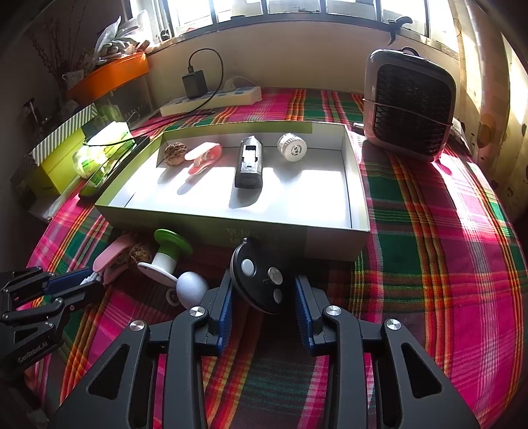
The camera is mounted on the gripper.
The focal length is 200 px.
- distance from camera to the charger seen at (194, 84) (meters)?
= 0.375
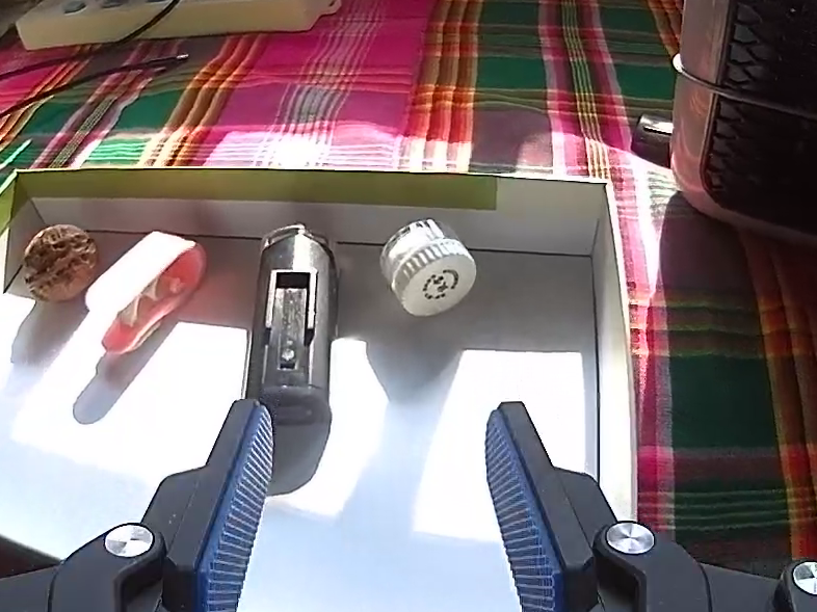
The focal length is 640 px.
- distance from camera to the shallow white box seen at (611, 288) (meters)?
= 0.182
